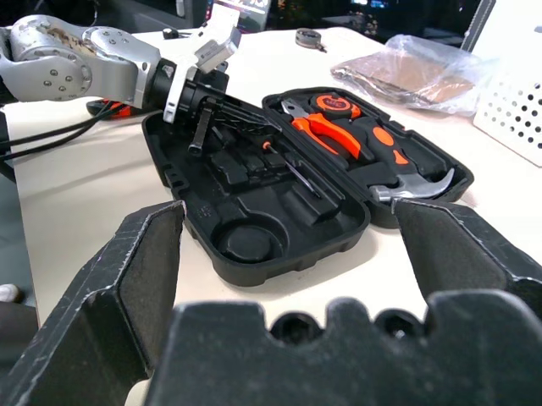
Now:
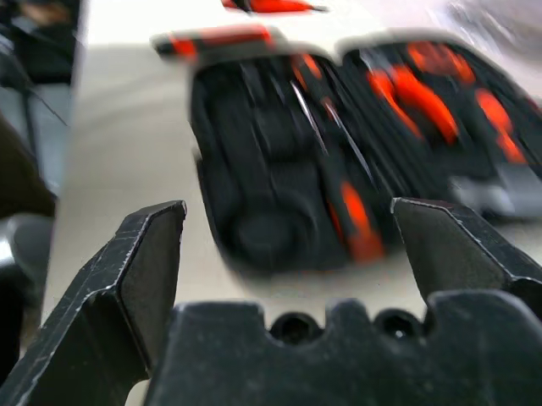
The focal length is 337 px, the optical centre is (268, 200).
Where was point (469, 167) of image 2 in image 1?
[380, 177]
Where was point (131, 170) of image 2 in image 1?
[99, 213]
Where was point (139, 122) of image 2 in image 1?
[92, 170]
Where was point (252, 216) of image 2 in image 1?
[233, 233]
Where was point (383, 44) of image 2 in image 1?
[292, 94]
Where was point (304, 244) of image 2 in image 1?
[282, 247]
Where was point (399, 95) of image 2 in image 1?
[315, 130]
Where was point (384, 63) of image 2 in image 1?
[297, 107]
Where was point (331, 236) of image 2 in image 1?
[301, 237]
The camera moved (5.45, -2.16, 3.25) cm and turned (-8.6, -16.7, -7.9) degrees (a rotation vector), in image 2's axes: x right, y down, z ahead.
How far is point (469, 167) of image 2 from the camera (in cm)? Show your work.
Match in image 1: (380, 177)
Lens distortion: small
Corrected for the turn = (380, 177) rotated by (8.6, 16.7, 7.9) degrees = (515, 143)
Shift in x = 515 - 469 = 46 px
Pixels from centre = 515 - 268 = 247 px
Depth = (focal length * move right - pixels from centre * move ahead) / shift = (337 * 5.45 - 247 * 3.25) / 46 = (1836.65 - 802.75) / 46 = 1033.9 / 46 = 22.5 cm
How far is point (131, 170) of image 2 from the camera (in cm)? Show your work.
Match in image 1: (99, 213)
Lens distortion: small
Corrected for the turn = (99, 213) rotated by (8.6, 16.7, 7.9) degrees = (211, 148)
Shift in x = 211 - 131 = 80 px
Pixels from centre = 211 - 268 = -57 px
Depth = (focal length * move right - pixels from centre * move ahead) / shift = (337 * 5.45 - (-57) * 3.25) / 80 = (1836.65 - (-185.25)) / 80 = 2021.9 / 80 = 25.3 cm
